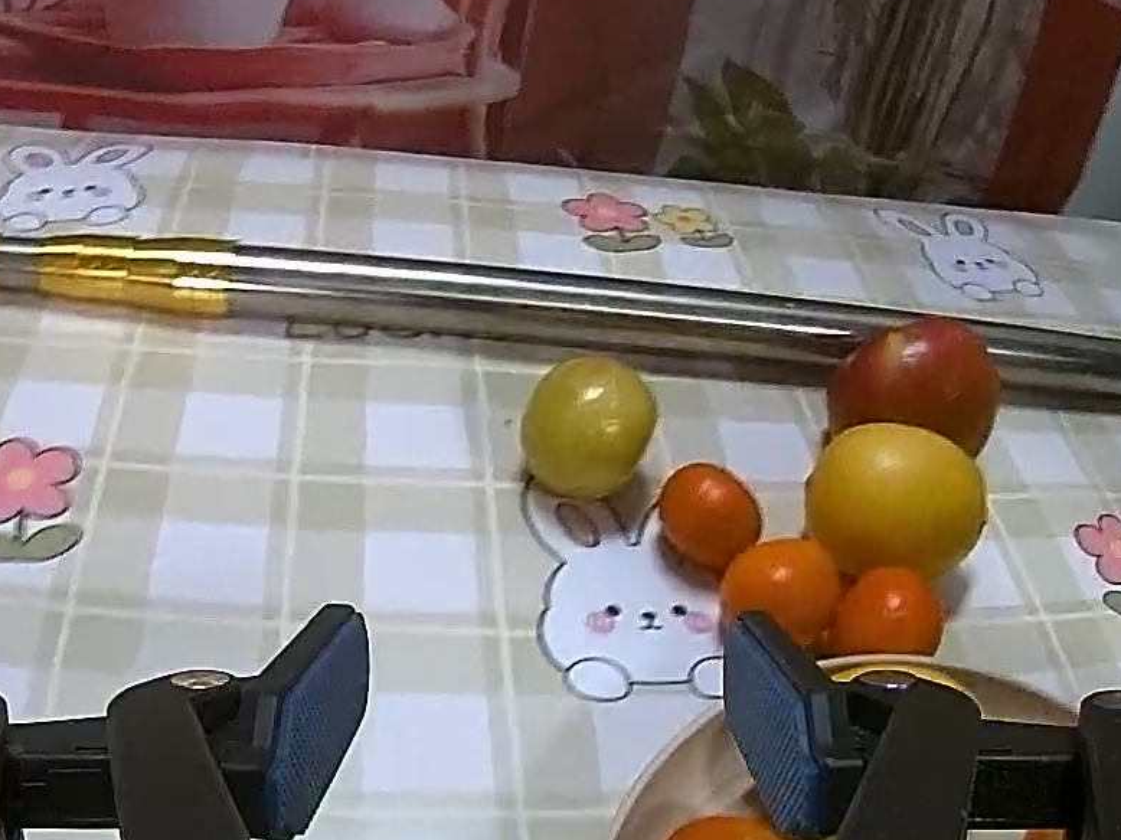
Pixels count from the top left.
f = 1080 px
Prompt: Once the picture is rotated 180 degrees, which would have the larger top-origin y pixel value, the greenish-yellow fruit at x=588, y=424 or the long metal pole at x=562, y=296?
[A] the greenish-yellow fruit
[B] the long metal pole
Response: B

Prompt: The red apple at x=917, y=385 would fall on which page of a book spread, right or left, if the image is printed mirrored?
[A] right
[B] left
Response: B

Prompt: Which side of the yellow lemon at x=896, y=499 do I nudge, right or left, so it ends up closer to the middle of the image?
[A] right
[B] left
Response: A

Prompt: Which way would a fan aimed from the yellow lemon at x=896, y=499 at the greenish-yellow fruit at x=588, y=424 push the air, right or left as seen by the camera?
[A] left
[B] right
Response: A

